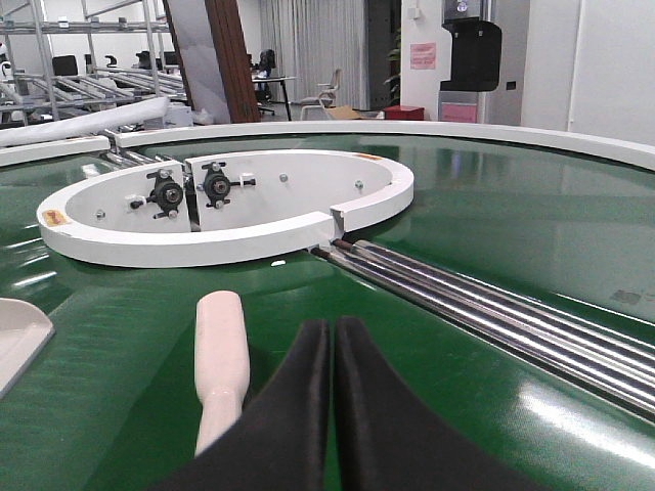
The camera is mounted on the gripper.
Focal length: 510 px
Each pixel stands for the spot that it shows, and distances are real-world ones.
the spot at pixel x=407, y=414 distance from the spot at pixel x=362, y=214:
26.1 inches
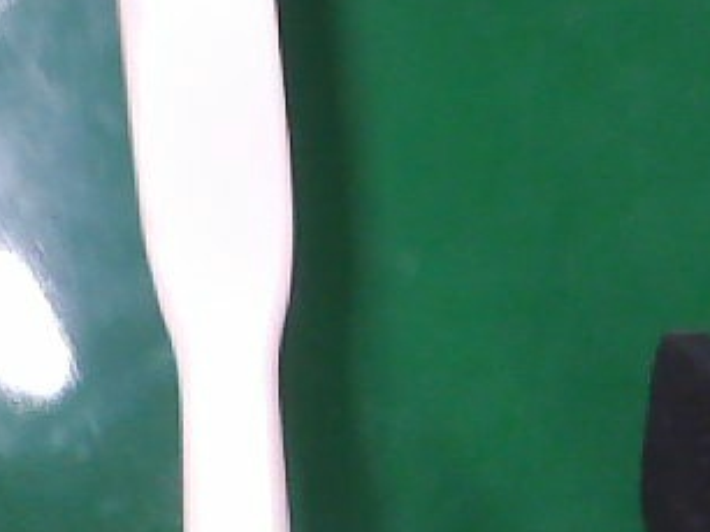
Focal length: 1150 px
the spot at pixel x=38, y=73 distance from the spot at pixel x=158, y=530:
5.3 inches
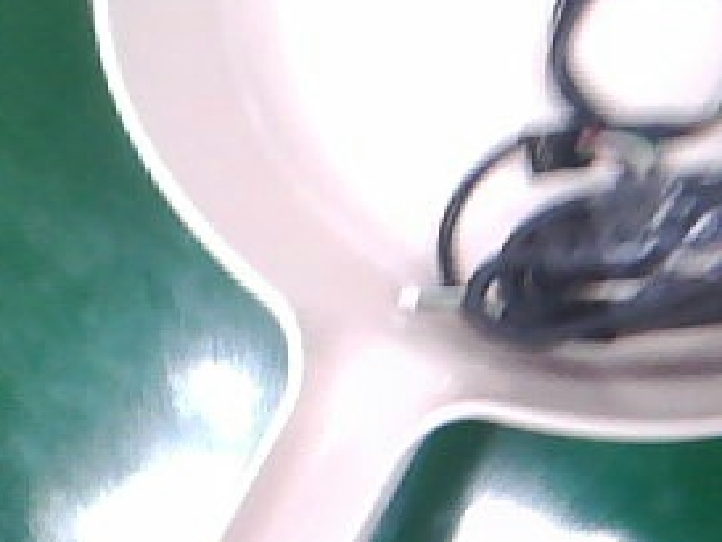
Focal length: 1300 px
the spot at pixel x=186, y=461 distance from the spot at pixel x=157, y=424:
0.5 inches
